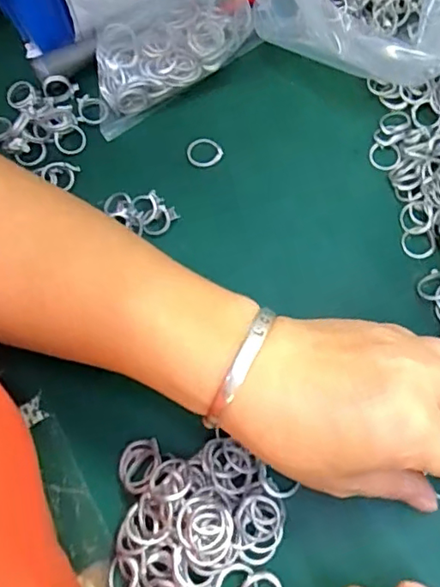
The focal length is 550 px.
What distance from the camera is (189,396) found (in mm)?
237

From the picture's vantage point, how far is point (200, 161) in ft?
1.183

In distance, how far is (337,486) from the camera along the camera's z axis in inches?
9.43

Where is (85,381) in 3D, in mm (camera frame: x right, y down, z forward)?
(-72, 46, 323)

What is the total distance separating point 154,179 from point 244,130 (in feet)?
0.229

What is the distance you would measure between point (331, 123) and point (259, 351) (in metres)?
0.205

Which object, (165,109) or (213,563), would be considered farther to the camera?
(165,109)

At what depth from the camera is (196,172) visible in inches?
14.18

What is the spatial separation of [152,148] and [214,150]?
42 millimetres

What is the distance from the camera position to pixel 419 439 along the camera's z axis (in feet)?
0.707

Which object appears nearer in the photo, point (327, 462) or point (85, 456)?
point (327, 462)

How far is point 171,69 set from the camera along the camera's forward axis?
1.169 ft

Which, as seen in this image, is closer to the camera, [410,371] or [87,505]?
[410,371]

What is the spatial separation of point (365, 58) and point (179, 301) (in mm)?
190

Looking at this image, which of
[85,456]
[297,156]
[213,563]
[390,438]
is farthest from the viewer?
[297,156]

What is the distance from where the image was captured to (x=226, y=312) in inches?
9.40

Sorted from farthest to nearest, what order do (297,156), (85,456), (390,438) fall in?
(297,156), (85,456), (390,438)

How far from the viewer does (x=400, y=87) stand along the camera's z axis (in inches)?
13.91

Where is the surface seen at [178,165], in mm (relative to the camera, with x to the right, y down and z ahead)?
(-26, -85, 362)

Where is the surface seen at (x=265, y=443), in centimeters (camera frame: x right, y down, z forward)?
(1.9, 5.7, 22.4)

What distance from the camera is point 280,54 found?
1.263ft

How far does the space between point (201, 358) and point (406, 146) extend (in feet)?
0.677

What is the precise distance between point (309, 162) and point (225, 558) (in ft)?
0.763
